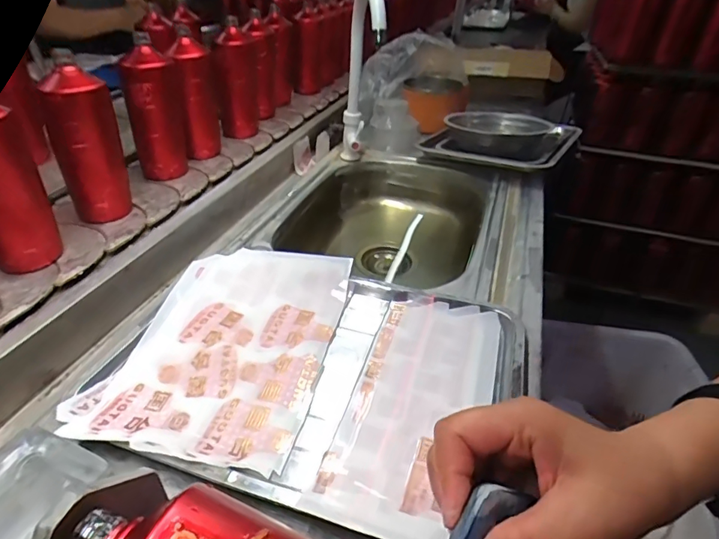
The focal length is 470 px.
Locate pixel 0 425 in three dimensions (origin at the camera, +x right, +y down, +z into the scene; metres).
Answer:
(-0.336, 0.147, 0.424)

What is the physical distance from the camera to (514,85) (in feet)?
4.323

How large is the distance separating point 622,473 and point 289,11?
60.49 inches

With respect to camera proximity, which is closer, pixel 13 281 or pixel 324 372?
pixel 324 372

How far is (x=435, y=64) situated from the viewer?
1.105 metres

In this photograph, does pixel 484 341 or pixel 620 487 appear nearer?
pixel 620 487

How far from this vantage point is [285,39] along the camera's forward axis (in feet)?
3.262

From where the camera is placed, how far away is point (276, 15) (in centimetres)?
100.2

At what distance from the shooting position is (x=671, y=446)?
0.826 feet

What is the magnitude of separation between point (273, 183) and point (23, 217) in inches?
17.87

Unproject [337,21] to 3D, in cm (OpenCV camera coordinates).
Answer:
(-5.8, -64.1, 120.6)

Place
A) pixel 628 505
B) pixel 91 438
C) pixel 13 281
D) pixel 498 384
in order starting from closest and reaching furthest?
1. pixel 628 505
2. pixel 91 438
3. pixel 498 384
4. pixel 13 281

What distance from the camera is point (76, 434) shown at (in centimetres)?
36.9

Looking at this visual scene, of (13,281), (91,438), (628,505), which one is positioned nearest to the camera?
(628,505)

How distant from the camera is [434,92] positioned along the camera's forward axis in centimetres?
103.5

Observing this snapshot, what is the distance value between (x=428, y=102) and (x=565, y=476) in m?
0.934

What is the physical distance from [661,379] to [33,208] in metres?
1.326

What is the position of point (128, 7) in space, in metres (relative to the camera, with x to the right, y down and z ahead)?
(-0.815, -0.924, 1.610)

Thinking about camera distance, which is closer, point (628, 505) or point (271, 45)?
point (628, 505)

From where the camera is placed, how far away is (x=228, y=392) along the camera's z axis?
432mm

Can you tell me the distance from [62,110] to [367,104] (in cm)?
59.5

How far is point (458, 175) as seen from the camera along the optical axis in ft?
2.946

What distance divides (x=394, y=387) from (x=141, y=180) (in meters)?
0.564
